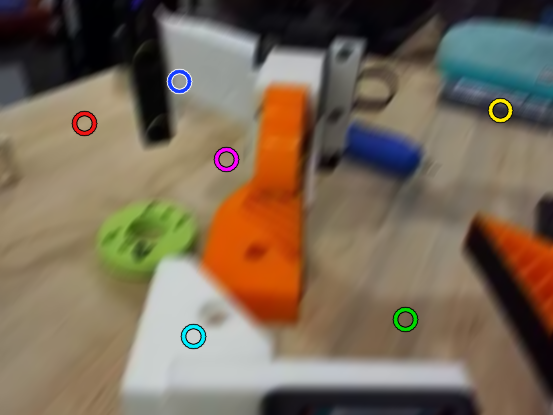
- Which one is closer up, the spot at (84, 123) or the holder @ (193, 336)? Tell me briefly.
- Going with the holder @ (193, 336).
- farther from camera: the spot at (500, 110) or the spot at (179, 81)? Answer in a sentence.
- The spot at (500, 110) is further.
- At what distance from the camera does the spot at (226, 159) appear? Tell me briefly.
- Looks like 54.9 cm.
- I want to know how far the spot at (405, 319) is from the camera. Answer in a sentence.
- That's 36.7 cm.
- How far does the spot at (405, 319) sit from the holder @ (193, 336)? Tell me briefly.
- roughly 30.3 cm
